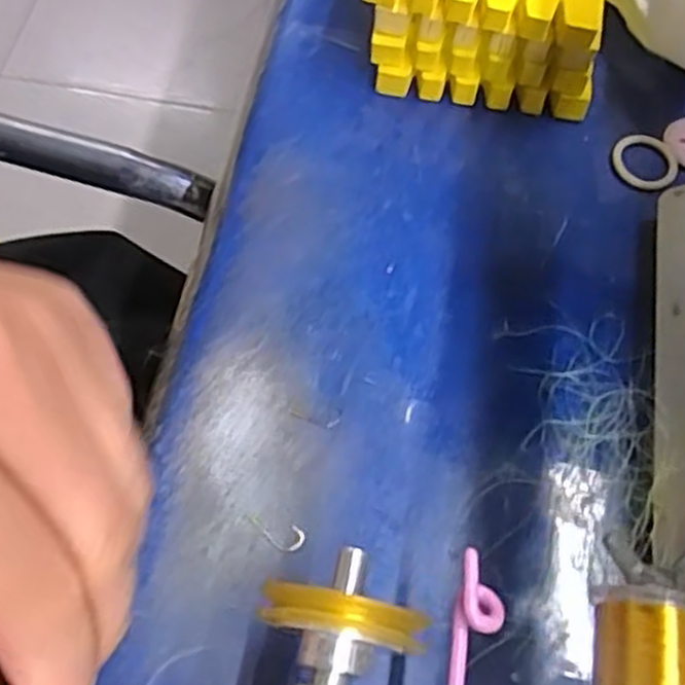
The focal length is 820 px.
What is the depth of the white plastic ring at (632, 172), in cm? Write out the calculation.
Opposite edges: (610, 165), (679, 165)
Actual size ≈ 2.6 cm
Size in pixels = 679 − 610 = 69 px
Distance from the camera = focal length × actual size / size in pixels = 820 × 2.6 / 69 = 30.9 cm
